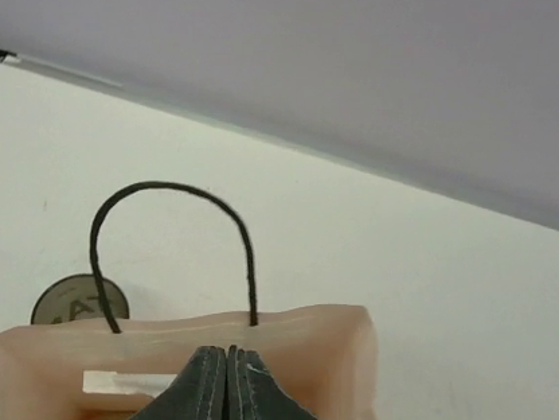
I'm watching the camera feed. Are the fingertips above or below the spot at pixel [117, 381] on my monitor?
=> The fingertips appear above the spot at pixel [117, 381] in the 2D image.
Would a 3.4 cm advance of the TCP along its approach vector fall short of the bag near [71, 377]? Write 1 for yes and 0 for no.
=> 1
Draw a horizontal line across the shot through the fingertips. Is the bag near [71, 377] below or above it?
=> The bag near [71, 377] appears below the fingertips in the shot.
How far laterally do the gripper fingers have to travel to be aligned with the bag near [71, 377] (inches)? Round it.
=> About 4 in left, I think.
